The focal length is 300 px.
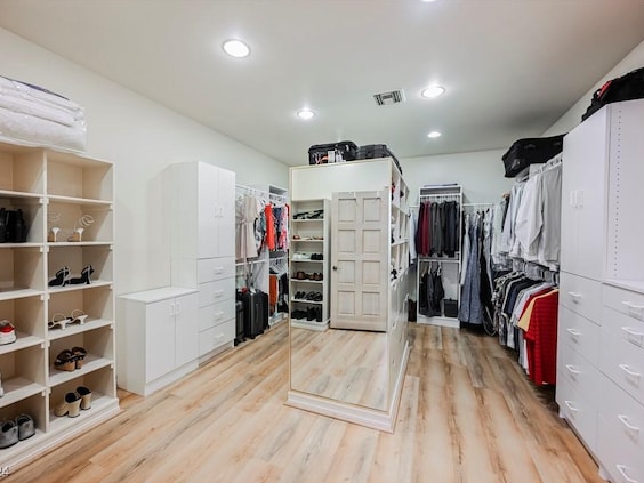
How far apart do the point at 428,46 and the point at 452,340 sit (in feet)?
11.1

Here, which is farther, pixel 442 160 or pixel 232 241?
pixel 442 160

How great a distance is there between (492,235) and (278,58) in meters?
3.54

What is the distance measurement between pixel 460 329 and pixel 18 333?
481cm

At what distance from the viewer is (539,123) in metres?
3.46

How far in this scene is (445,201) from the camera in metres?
4.50

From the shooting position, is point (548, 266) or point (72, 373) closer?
point (72, 373)

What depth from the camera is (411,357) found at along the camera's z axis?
338cm

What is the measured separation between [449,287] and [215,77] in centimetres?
427

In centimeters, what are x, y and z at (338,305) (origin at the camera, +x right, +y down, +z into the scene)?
(14, 56, 260)

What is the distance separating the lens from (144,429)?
202 centimetres

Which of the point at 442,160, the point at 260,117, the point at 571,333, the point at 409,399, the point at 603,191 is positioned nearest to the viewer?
the point at 603,191

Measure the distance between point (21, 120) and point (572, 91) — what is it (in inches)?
163

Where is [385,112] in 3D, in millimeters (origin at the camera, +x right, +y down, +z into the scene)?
(650, -1342, 3112)

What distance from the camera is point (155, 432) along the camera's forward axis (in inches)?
78.6

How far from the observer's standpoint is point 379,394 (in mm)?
2362

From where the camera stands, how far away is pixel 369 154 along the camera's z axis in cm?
248

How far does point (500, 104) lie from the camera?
116 inches

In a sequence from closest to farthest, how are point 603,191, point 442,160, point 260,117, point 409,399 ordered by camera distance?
point 603,191
point 409,399
point 260,117
point 442,160

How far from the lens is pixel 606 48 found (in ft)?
6.85

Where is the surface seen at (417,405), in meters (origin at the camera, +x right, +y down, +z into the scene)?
(0.76, 1.32, 2.41)

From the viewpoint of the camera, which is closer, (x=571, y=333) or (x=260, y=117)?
(x=571, y=333)

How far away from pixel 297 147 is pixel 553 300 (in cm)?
359
